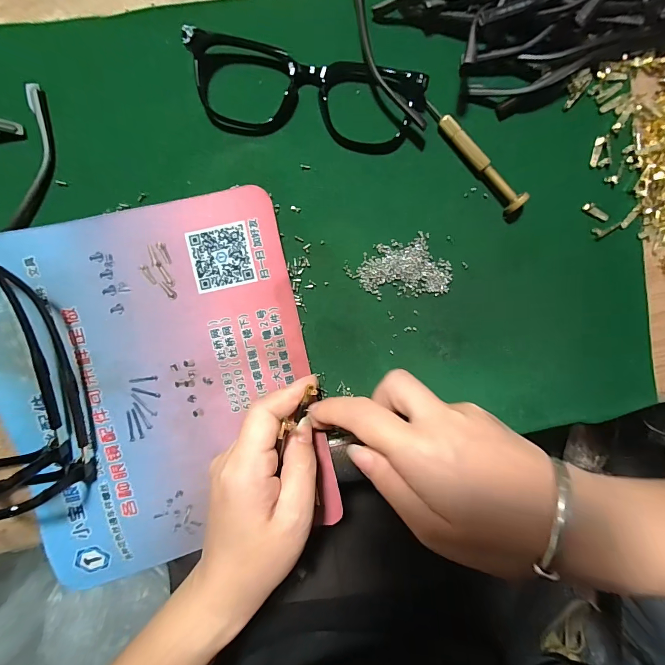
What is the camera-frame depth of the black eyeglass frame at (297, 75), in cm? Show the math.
Opposite edges: (195, 80), (424, 127)
Actual span across the line of sight ≈ 14.2 cm
Span in pixels = sqrt((424 - 195)^2 + (127 - 80)^2) = 234 px
Focal length ≈ 350 px
Distance = focal length * actual span / span in pixels = 350 * 14.2 / 234 = 21.2 cm
